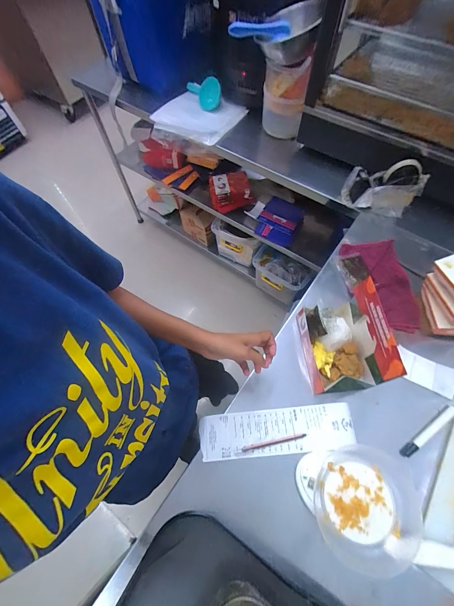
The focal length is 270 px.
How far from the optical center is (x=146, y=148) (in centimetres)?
139.6

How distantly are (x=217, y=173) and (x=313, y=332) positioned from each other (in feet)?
3.583

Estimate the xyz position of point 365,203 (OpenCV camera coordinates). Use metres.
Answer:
(0.403, -0.291, 0.775)

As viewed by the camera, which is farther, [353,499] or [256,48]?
[256,48]

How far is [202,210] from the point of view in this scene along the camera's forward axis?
138.2 centimetres

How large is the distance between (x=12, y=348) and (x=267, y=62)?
1.006m

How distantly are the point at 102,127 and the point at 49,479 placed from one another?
1580mm

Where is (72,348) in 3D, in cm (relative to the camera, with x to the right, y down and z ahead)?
(-13.4, 3.9, 23.0)

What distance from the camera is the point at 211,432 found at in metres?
0.520

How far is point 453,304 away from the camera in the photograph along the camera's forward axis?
52.0 centimetres

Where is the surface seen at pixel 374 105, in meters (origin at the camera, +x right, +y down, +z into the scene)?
(0.443, -0.589, 0.796)

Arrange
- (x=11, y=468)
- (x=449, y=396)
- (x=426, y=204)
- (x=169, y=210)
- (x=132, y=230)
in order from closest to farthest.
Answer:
(x=11, y=468) < (x=449, y=396) < (x=426, y=204) < (x=169, y=210) < (x=132, y=230)

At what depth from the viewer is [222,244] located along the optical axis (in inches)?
58.85

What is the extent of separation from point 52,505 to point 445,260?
0.714m

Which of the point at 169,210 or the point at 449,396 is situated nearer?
the point at 449,396

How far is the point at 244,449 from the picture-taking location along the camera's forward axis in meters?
0.502

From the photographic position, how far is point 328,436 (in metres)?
0.502

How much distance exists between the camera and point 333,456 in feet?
1.568

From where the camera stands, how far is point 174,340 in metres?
0.423

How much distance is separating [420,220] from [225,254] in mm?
991

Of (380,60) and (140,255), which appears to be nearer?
(380,60)

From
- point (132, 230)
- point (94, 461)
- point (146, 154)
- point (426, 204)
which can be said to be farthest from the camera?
point (132, 230)

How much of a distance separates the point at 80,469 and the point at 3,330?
0.491ft
